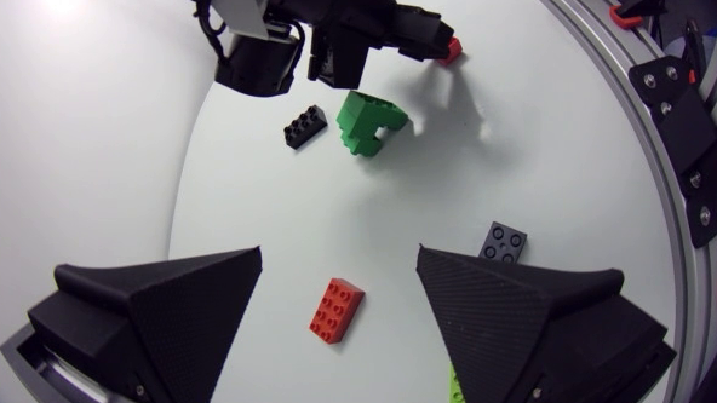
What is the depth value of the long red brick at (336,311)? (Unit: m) Depth: 0.253 metres.
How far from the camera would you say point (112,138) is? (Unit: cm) The depth is 49.2 centimetres.
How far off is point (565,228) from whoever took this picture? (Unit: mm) Depth: 179 millimetres.
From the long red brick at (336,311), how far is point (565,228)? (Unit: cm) The distance is about 22.0 centimetres.
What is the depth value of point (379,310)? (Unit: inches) Point (379,310) sits about 9.9 inches away.
